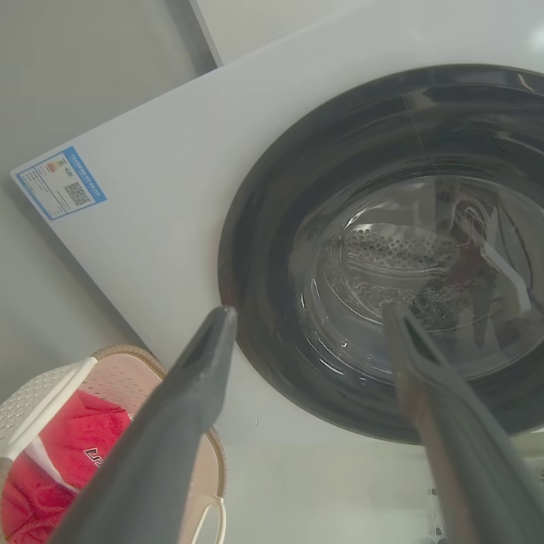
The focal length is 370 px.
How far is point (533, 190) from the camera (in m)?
0.338
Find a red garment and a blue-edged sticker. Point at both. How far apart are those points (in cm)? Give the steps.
Red garment: at (82, 431), depth ≈ 43.9 cm
Blue-edged sticker: at (59, 183), depth ≈ 44.3 cm
Offset in the image plane ≈ 30.1 cm
Depth offset = 44.3 - 43.9 = 0.4 cm
Total distance = √(offset in the image plane² + depth offset²) = √(30.1² + 0.4²) = 30.1 cm
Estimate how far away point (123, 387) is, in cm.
48.5
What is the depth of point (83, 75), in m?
0.617
